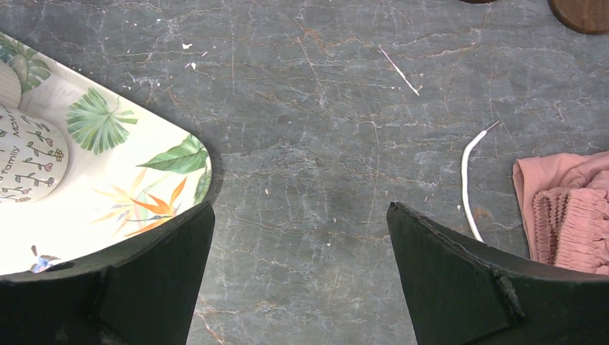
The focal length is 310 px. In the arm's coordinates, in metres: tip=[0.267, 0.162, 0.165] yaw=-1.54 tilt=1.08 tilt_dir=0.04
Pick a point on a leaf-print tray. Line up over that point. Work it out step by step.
Leaf-print tray: at (138, 176)
Going straight down, the gripper lands at: (303, 221)
Offset right in the picture ≈ -0.166 m
Offset up in the picture ≈ 0.044 m
Picture right, in the arm's axes = (cos(yaw), sin(yaw)) = (cos(-1.54), sin(-1.54)) = (0.031, -1.000)
Picture up, in the arm's axes = (-sin(yaw), cos(yaw)) = (1.000, 0.031)
Move = offset right × picture right + offset up × picture up = -0.166 × (0.031, -1.000) + 0.044 × (1.000, 0.031) = (0.039, 0.167) m
Target = tip + move = (0.267, 0.162) + (0.039, 0.167) = (0.306, 0.329) m
Length of the move = √(0.039² + 0.167²) = 0.171 m
Lined up already (within 0.02 m)? 0.171 ≥ 0.02, so no
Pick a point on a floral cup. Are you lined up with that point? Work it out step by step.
Floral cup: at (32, 141)
Going straight down, the gripper lands at: (303, 221)
Offset right in the picture ≈ -0.232 m
Offset up in the picture ≈ 0.065 m
Picture right, in the arm's axes = (cos(yaw), sin(yaw)) = (cos(-1.54), sin(-1.54)) = (0.031, -1.000)
Picture up, in the arm's axes = (-sin(yaw), cos(yaw)) = (1.000, 0.031)
Move = offset right × picture right + offset up × picture up = -0.232 × (0.031, -1.000) + 0.065 × (1.000, 0.031) = (0.058, 0.234) m
Target = tip + move = (0.267, 0.162) + (0.058, 0.234) = (0.325, 0.396) m
Length of the move = √(0.058² + 0.234²) = 0.241 m
Lined up (within 0.02 m)? 0.241 ≥ 0.02, so no
